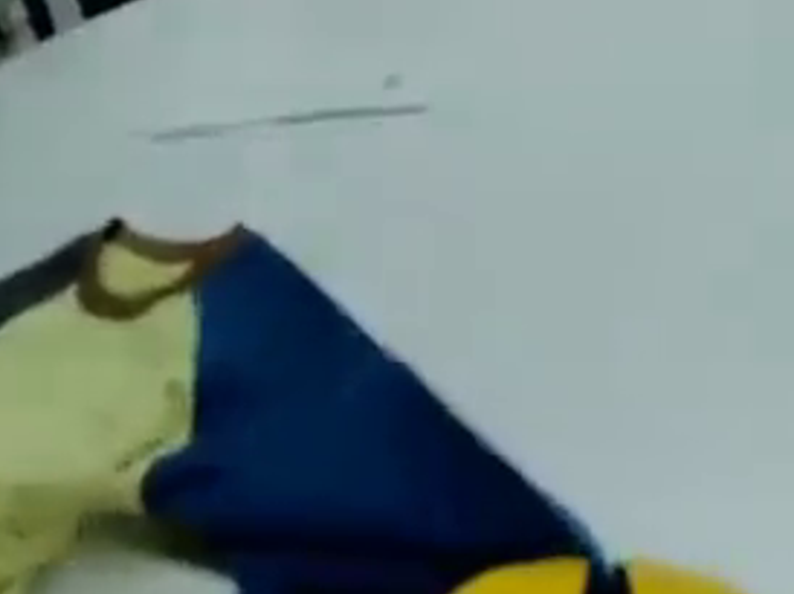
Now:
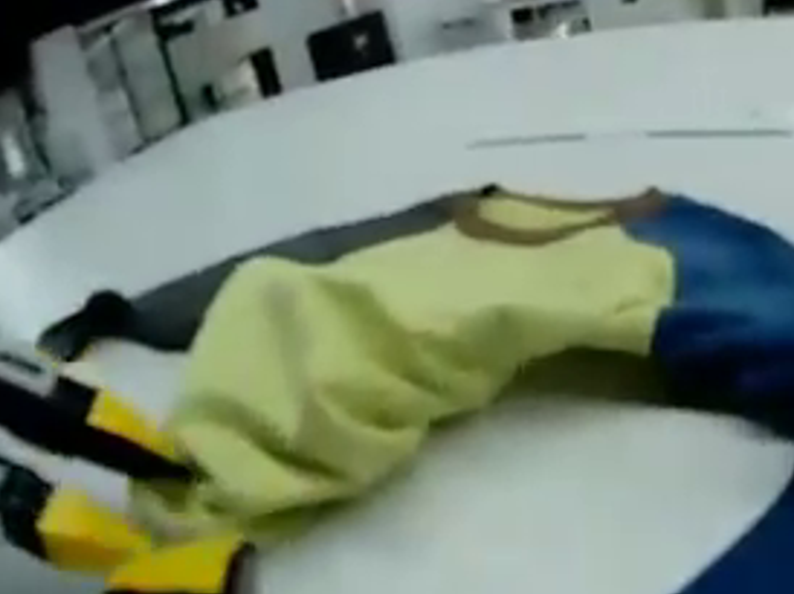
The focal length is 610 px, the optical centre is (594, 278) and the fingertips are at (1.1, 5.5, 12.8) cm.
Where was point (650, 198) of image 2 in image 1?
[230, 241]
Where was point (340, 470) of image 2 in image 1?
out of view
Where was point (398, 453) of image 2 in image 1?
out of view
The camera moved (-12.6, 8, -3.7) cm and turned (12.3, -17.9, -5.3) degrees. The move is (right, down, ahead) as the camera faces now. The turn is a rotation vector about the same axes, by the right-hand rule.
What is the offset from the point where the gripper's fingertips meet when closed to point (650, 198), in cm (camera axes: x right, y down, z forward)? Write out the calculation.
In image 1: (230, 241)
Lens distortion: too large to triangulate
Depth by eye: about 35.8 cm
Right of the camera = (x - centre x) * depth / focal length = (650 - 594) * 35.8 / 610 = 3.3 cm
Down from the camera = (y - centre y) * depth / focal length = (198 - 278) * 35.8 / 610 = -4.7 cm
From the fingertips = (right, down, depth) - fingertips = (3.3, -4.7, 35.8) - (1.1, 5.5, 12.8) = (2.2, -10.2, 23.0) cm
Is that point where the fingertips would close? no
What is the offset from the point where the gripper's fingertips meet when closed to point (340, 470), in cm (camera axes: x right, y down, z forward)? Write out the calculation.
In image 1: out of view, so can't triangulate
Depth by eye: about 18.5 cm
Right of the camera: about -8.5 cm
Down from the camera: about 6.4 cm
From the fingertips = (right, down, depth) - fingertips = (-8.5, 6.4, 18.5) - (1.1, 5.5, 12.8) = (-9.6, 0.9, 5.7) cm
Is that point where the fingertips would close? no
